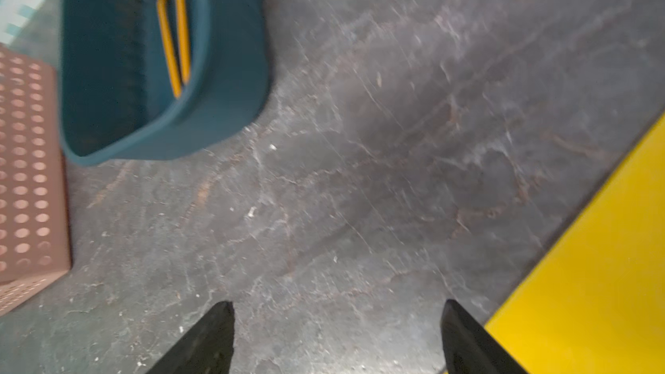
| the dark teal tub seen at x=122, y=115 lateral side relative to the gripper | left |
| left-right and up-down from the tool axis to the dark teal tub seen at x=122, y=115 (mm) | left: 184 / up: 21 |
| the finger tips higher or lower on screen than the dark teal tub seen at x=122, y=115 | lower |
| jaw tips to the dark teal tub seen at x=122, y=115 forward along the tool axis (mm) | 166 |
